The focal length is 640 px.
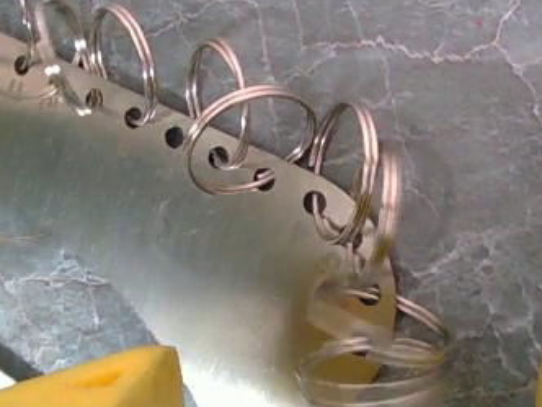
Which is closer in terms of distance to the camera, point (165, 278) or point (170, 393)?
point (170, 393)

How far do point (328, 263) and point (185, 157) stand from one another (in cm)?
3.4

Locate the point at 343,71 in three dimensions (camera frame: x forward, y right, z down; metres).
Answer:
(0.107, 0.012, -0.023)

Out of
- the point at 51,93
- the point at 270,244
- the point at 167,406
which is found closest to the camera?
the point at 167,406

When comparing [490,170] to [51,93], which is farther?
[51,93]

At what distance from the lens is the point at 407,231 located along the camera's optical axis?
103 millimetres

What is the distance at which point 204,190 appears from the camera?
0.12m

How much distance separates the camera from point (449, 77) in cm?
9.9

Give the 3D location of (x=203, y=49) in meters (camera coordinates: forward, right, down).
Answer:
(0.120, -0.013, -0.029)

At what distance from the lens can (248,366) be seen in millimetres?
117

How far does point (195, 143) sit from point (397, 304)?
4.8 cm

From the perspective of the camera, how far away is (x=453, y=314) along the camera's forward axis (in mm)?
101

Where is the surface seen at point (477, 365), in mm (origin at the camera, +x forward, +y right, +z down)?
(99, 32, 25)

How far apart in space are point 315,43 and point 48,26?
6.2 centimetres

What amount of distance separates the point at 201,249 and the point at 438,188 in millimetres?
45

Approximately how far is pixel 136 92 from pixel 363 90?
0.154 ft

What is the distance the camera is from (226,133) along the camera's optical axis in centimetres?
11.8

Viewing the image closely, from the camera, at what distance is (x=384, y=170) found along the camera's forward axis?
10.5 cm

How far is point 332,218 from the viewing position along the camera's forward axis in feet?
0.36

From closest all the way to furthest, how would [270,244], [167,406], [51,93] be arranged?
1. [167,406]
2. [270,244]
3. [51,93]

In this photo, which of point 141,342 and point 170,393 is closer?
point 170,393

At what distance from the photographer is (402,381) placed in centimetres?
10.5

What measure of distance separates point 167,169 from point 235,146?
0.01 m
